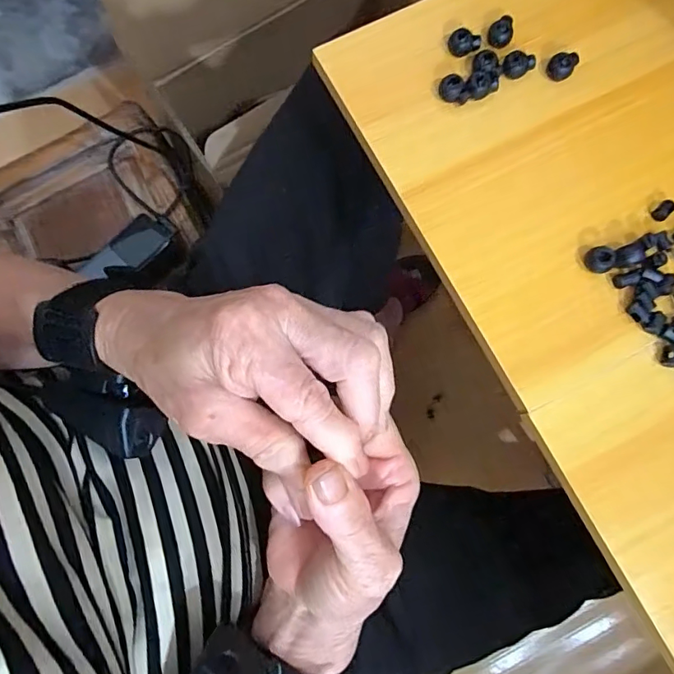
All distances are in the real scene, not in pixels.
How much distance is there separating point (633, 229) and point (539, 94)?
0.12 meters

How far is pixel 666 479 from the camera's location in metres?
0.30

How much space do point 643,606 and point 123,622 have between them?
0.29 meters

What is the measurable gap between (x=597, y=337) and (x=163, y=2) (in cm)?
65.1

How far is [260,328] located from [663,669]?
87.1 cm

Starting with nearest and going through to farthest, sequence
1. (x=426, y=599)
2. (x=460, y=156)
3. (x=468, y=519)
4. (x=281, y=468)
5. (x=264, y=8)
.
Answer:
(x=281, y=468)
(x=460, y=156)
(x=426, y=599)
(x=468, y=519)
(x=264, y=8)

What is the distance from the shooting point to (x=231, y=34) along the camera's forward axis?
2.297 feet

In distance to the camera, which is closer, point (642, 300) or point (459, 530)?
point (642, 300)

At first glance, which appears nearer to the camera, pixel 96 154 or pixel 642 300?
pixel 642 300

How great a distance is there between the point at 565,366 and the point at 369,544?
183 mm

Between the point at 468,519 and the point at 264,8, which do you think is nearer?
the point at 468,519

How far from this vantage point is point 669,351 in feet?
1.01

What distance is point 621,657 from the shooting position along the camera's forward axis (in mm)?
725

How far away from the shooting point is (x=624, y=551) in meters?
0.29

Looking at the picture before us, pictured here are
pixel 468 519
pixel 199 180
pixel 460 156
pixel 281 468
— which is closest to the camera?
pixel 281 468

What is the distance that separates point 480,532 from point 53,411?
0.40 m

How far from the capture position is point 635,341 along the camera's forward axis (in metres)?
0.31

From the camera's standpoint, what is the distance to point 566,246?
0.33m

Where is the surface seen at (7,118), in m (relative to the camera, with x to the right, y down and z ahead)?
(-0.606, -0.402, 0.896)

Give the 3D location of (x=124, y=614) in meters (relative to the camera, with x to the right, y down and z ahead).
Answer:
(-0.108, 0.141, 0.248)

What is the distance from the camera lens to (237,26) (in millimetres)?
692

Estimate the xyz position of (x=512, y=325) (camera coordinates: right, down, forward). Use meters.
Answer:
(0.113, -0.008, 0.314)

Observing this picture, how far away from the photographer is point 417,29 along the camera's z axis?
1.170ft
